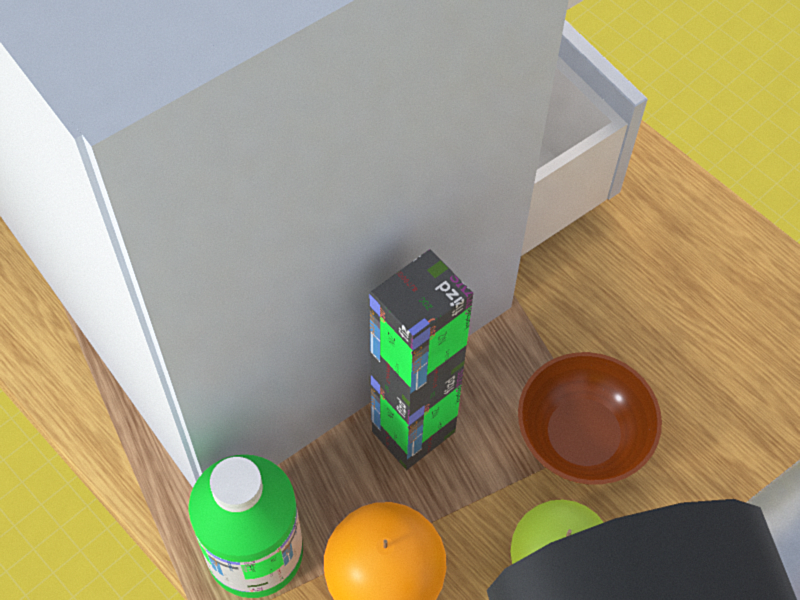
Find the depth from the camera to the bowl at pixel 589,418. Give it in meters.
0.922 m, roughly.
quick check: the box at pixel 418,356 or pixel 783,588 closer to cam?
Pixel 783,588 is closer.
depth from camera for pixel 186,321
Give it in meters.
0.669 m.
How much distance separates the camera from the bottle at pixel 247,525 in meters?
It's roughly 0.770 m from the lens.
